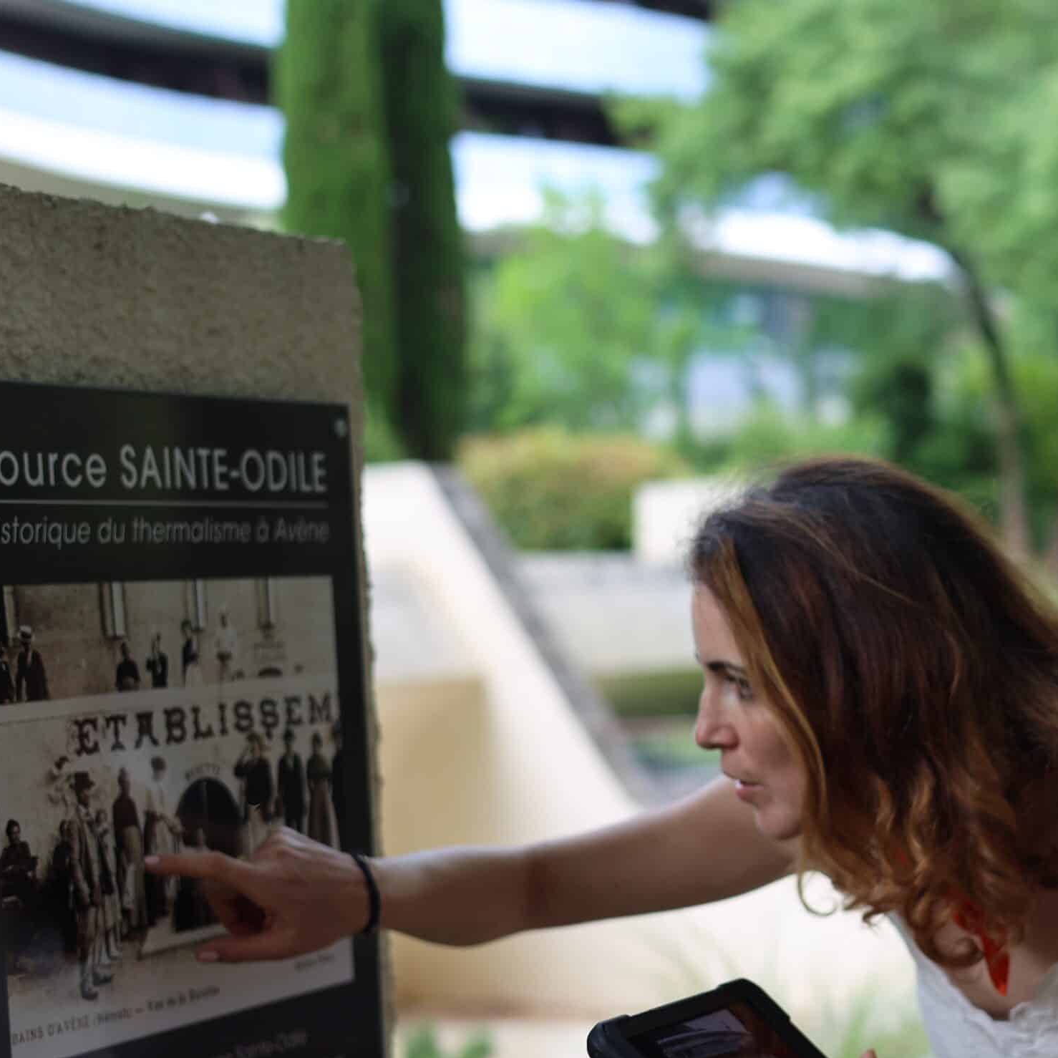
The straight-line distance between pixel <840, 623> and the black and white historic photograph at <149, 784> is forty-eight centimetres.
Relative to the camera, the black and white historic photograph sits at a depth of one hundred eighty-eight centimetres.
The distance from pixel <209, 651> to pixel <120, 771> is eleven centimetres.
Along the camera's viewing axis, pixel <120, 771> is one hundred eighty-six centimetres out.
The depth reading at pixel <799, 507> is two hundred eight centimetres.
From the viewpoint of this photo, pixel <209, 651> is one hundred ninety-three centimetres away.
